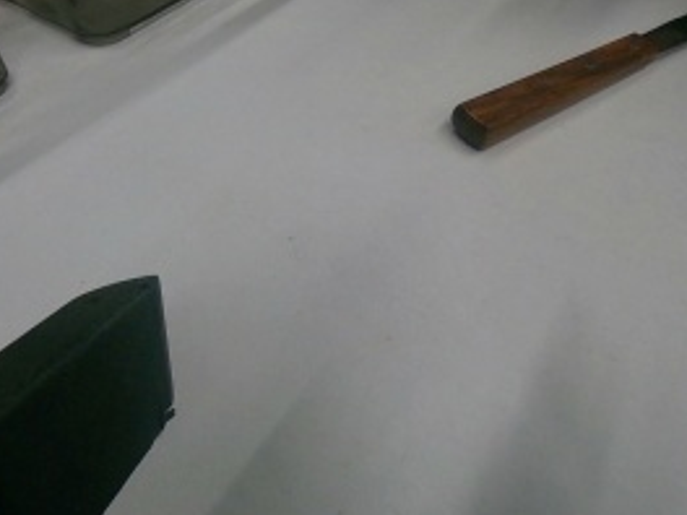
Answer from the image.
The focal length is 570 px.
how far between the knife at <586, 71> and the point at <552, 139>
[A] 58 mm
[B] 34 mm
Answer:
B
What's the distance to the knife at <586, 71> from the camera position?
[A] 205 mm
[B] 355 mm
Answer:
A
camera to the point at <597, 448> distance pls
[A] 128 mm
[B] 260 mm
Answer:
A
